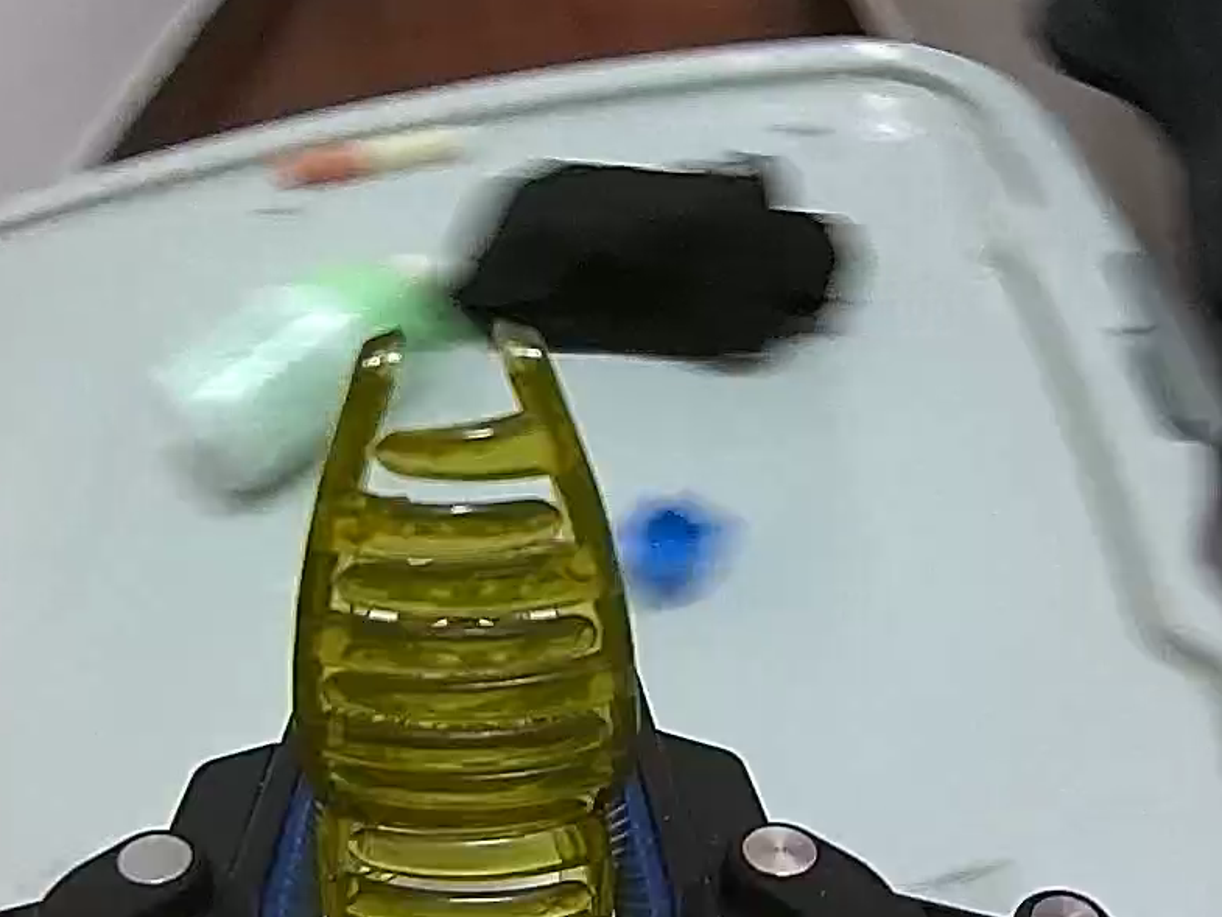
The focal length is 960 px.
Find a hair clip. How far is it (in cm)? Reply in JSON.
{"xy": [463, 768], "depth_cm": 8.7}
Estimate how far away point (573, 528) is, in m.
0.084
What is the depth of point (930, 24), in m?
0.676
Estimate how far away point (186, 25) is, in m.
1.377
